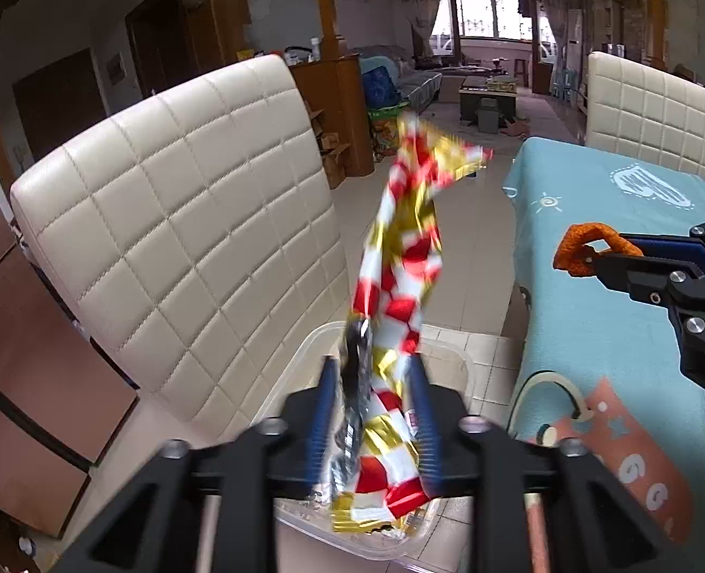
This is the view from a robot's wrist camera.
Find the distance between the peel at (585,250) and the camera. A rough figure will do. -> About 5 in
So how far away from us is point (144,501) in this picture? A rough figure will do. -> About 2 in
From this vantage point, how far off is point (531,105)? A rough figure will do. -> About 140 in
From where this photo was taken, how far away is the cream quilted chair at (185,248)? A rough figure will do. -> About 12 in
How far does the camera sit from point (630,387)? A rough figure will do. -> About 6 in
Okay, point (490,214) versus point (519,57): which one's closer to the camera? -> Point (490,214)
Which sits in front relative to the camera, point (281,462) or point (247,371)? -> Point (281,462)
